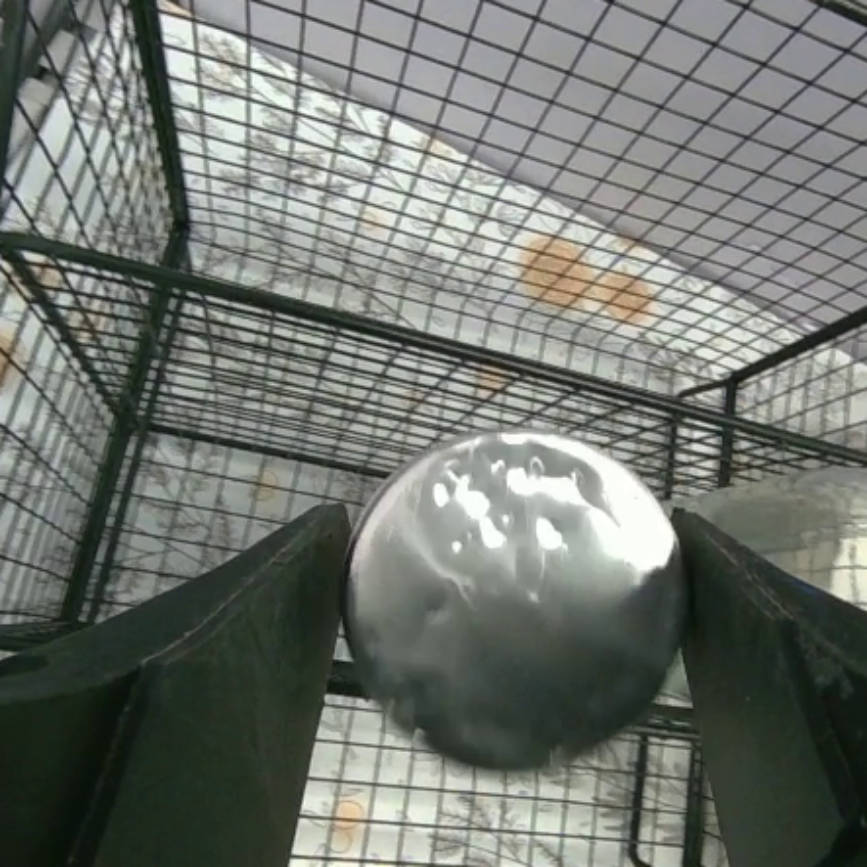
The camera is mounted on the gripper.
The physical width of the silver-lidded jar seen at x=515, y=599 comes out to 5.6cm.
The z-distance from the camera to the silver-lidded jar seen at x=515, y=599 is 11.9cm.
